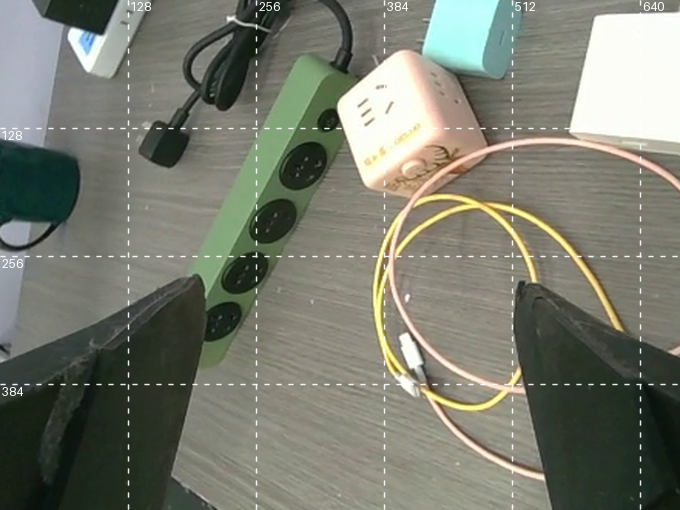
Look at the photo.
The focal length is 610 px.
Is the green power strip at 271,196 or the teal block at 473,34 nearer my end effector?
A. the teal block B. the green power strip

A

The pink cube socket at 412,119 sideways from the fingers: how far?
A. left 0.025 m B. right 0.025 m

B

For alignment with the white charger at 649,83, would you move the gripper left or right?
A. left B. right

B

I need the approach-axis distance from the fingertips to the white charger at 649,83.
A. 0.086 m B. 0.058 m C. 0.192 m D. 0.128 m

D

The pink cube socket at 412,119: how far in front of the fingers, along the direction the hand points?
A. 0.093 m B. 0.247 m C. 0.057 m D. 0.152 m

D

